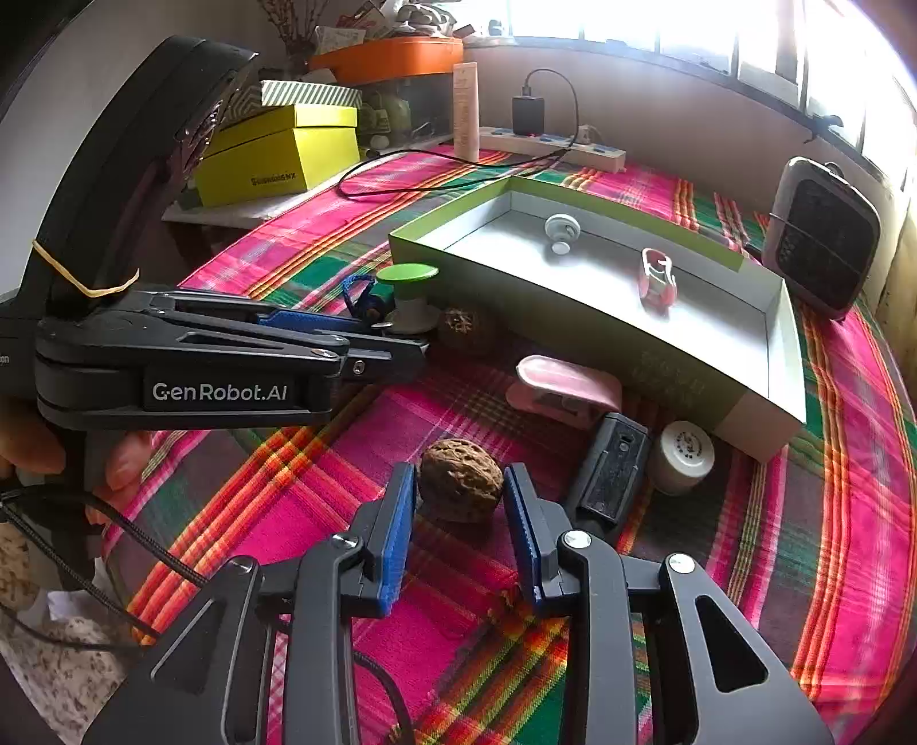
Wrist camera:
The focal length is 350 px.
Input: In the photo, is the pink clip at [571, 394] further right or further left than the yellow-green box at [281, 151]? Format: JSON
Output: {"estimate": "right"}
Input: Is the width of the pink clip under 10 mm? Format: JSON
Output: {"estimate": false}
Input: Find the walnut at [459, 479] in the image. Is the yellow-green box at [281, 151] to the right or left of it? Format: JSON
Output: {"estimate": "left"}
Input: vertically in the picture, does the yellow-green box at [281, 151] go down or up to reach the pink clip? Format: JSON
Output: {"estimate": "down"}
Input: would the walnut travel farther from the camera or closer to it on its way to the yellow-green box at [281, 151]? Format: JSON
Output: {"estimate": "farther"}
